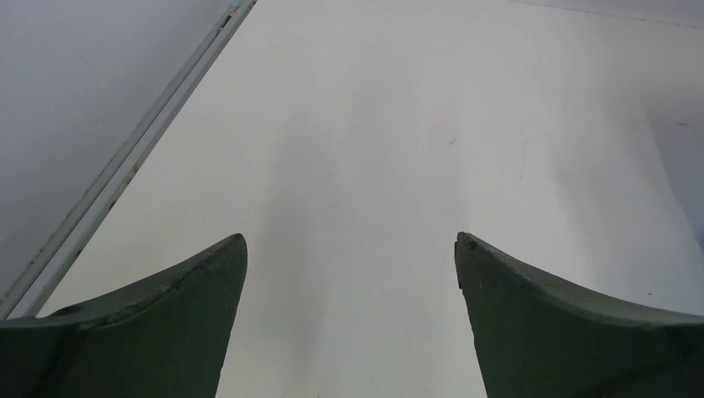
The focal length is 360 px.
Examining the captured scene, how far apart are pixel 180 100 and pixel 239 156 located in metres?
0.110

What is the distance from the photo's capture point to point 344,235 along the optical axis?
0.841 feet

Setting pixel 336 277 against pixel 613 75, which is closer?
pixel 336 277

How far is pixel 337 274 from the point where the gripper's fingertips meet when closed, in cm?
9.7

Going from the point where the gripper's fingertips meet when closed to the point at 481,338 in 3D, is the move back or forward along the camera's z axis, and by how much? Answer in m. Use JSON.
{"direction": "back", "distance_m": 0.027}

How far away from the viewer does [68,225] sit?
289mm

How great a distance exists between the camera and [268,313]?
225mm

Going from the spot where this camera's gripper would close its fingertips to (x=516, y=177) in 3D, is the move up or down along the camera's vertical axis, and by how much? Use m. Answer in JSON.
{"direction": "up", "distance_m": 0.036}

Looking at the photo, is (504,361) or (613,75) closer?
(504,361)

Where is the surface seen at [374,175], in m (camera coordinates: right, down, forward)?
(0.017, -0.020, 0.286)

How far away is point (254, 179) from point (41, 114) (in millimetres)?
164

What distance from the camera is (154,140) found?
0.319m

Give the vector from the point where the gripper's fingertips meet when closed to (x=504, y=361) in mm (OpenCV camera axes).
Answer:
(46, 30, -45)

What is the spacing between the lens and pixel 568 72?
0.361 m

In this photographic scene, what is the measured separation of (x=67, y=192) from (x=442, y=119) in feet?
1.084

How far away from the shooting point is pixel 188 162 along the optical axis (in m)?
0.290

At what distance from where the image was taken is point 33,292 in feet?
0.802

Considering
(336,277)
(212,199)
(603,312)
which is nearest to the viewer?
(603,312)

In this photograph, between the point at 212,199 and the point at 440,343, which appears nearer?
the point at 440,343

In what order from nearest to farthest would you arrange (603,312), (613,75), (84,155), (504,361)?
(603,312), (504,361), (84,155), (613,75)

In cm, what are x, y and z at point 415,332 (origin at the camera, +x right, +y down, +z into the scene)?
(3.8, 8.2, 22.0)

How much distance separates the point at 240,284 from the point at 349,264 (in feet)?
0.373

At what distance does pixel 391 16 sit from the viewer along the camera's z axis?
1.347ft

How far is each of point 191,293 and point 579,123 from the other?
0.349 m

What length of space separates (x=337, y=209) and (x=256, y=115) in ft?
0.404

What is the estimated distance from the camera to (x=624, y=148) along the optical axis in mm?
306

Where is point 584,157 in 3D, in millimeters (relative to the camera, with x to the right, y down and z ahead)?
(195, -37, 300)
